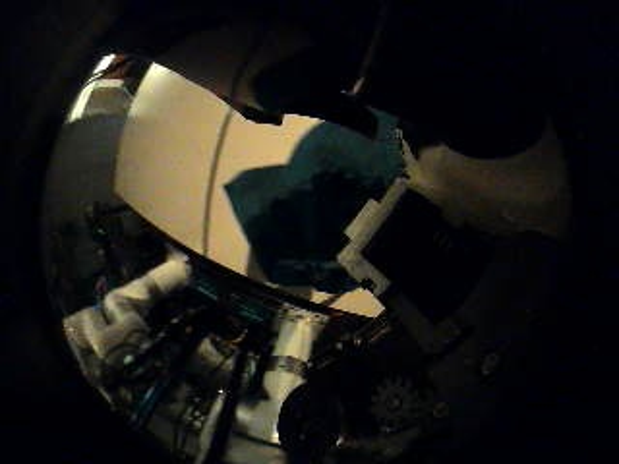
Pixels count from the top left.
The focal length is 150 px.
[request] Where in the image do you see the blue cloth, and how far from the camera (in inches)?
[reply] (300, 211), 8.7 inches
